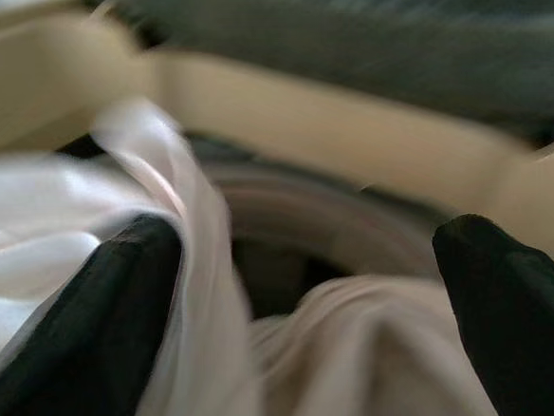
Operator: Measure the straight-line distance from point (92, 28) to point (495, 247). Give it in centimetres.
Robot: 32.5 centimetres.
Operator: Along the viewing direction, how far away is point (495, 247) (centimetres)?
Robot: 7.7 centimetres.
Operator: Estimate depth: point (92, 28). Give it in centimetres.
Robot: 29.8 centimetres.
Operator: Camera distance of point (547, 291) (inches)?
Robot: 2.5 inches.
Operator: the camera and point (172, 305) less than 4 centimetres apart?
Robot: No.
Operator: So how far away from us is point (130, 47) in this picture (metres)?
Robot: 0.301 metres.
